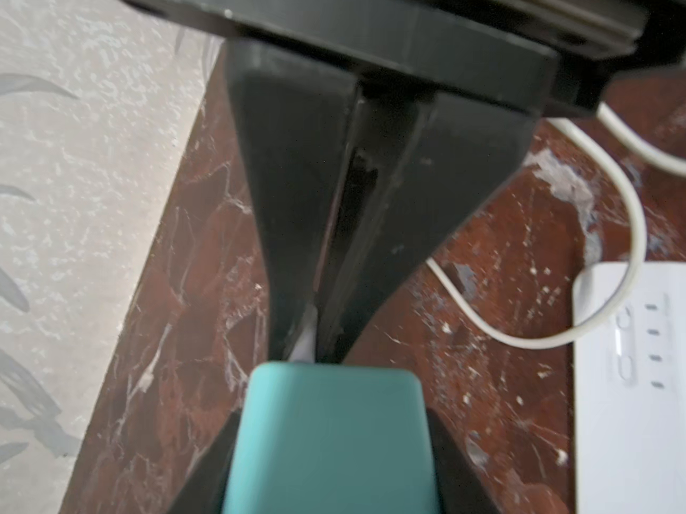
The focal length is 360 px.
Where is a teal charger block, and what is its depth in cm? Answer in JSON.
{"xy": [331, 477], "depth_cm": 6.7}
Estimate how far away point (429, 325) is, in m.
0.182
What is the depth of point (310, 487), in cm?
6.6
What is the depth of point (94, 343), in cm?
43.8
